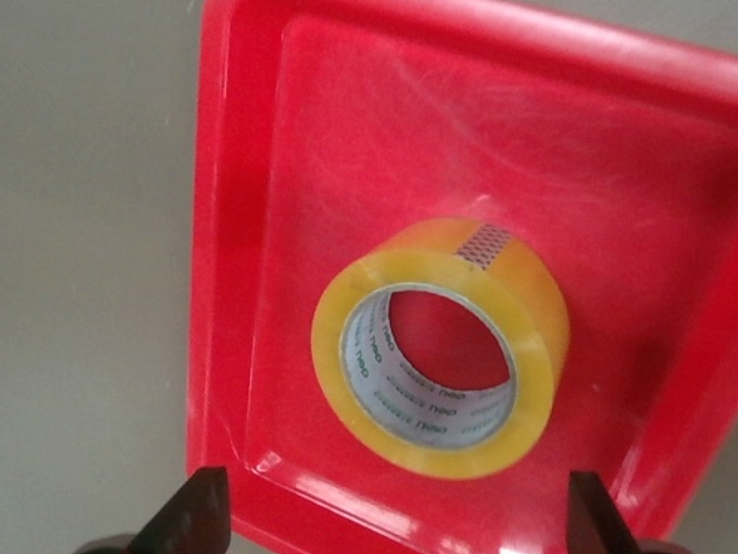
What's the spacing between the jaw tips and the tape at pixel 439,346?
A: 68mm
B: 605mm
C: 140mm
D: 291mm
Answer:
C
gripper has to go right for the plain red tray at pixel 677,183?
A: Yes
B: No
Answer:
A
